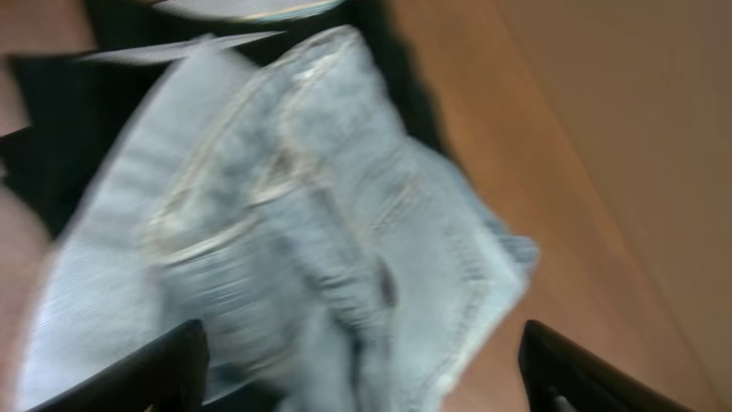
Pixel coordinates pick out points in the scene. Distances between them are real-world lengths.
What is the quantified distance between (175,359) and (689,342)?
80.6 centimetres

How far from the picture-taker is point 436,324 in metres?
0.255

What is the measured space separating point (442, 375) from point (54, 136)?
27.6cm

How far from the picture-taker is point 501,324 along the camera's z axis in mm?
374

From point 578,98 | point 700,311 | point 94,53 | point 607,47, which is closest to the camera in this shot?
point 94,53

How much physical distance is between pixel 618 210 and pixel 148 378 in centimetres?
58.9

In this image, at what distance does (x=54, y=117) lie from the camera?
18.8cm

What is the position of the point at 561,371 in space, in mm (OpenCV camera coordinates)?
(39, 33, 75)

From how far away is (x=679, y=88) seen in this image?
36.2 cm

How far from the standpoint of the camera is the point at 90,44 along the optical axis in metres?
0.202

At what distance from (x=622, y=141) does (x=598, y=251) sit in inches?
5.93

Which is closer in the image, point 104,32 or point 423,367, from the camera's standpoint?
point 104,32

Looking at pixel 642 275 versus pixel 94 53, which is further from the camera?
pixel 642 275

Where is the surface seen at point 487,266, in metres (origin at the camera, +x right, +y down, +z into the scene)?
(0.086, 0.042, 0.265)

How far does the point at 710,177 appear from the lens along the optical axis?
405 mm

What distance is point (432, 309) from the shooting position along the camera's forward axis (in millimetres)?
253

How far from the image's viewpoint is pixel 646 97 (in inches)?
15.22

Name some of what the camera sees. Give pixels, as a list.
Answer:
- shorts (309, 229)
